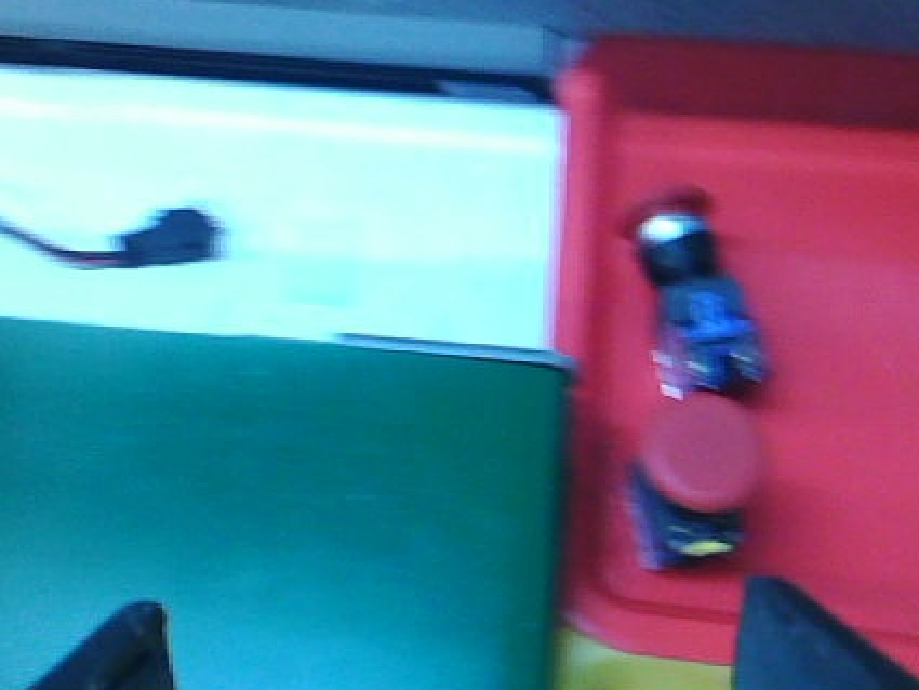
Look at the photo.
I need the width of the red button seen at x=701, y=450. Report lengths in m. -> 0.035 m
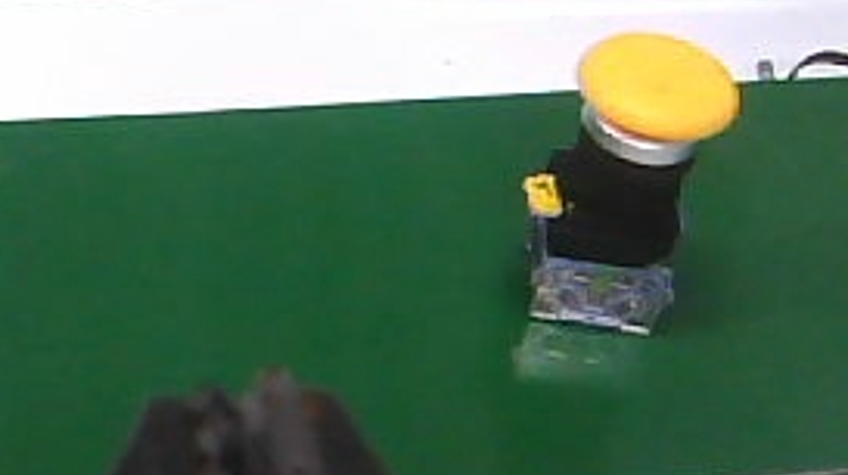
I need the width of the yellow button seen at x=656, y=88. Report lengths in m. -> 0.037 m
